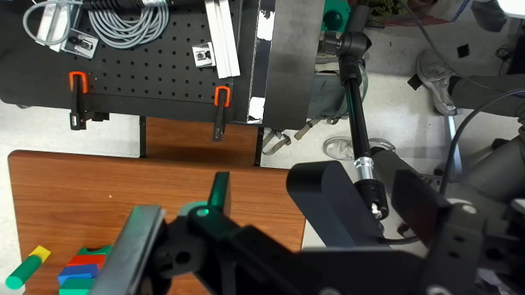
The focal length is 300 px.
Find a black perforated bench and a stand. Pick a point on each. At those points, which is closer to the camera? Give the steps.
Black perforated bench: pixel (164, 73), depth ≈ 56.8 cm
Stand: pixel (328, 205), depth ≈ 19.7 cm
Comparison: 19.7 < 56.8
Answer: stand
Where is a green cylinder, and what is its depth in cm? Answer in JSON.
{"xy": [24, 271], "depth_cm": 54.9}
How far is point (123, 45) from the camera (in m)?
0.54
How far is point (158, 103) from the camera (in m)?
0.58
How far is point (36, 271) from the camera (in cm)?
63.7
